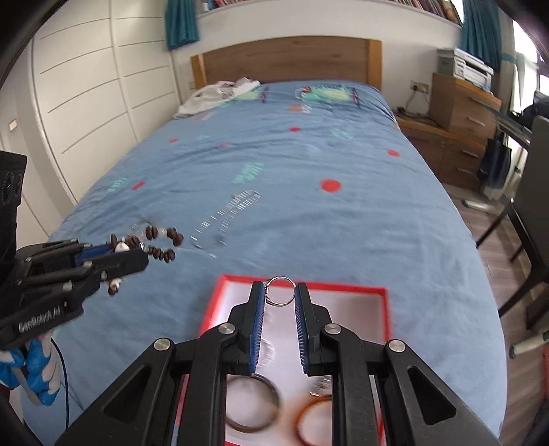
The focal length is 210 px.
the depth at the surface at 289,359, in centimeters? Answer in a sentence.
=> The range from the camera to the surface at 289,359 is 21.3 centimeters.
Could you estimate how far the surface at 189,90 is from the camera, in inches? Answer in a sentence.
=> Seen from the camera, the surface at 189,90 lies at a depth of 62.1 inches.
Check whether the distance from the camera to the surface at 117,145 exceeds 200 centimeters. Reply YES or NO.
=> NO.
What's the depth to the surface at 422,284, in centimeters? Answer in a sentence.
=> The z-distance from the camera to the surface at 422,284 is 24.8 centimeters.
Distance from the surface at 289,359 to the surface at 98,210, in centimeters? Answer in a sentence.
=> Between the surface at 98,210 and the surface at 289,359, the distance is 68.4 centimeters.
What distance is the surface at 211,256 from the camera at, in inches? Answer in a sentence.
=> Measured from the camera, the surface at 211,256 is 12.8 inches away.
